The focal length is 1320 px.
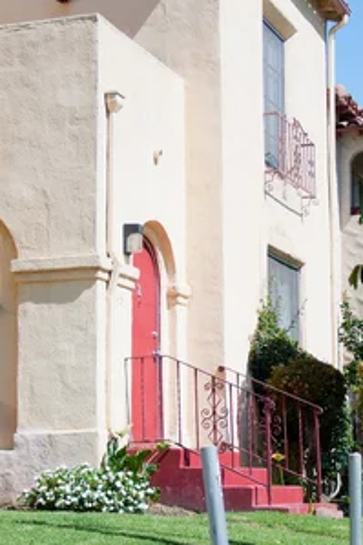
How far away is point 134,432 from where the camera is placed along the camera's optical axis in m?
13.9

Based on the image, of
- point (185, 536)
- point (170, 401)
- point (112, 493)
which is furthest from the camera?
point (170, 401)

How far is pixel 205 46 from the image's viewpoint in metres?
15.8

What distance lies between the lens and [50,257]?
13458mm

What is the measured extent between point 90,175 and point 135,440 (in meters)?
2.81

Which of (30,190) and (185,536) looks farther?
(30,190)

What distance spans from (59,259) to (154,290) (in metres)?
1.85

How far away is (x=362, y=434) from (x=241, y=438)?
4.91ft

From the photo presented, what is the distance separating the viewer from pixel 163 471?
13.5 metres

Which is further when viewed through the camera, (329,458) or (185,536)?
(329,458)

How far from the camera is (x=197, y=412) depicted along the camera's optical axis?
49.0ft

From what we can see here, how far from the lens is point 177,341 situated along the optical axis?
1518 centimetres

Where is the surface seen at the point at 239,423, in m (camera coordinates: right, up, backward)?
(0.69, -1.78, -15.45)

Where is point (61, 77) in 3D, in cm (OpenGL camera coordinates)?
(-124, 201, -1377)

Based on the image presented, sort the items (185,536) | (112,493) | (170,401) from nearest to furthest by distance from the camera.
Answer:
(185,536) < (112,493) < (170,401)

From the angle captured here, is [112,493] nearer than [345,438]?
Yes

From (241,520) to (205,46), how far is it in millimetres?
6565

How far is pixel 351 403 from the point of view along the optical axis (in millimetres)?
16364

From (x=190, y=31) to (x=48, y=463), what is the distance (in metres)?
5.72

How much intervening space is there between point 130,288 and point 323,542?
461cm

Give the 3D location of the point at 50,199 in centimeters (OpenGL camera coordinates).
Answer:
(-134, 75, -1361)

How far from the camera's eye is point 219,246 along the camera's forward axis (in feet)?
50.8

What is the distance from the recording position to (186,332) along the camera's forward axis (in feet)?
50.5
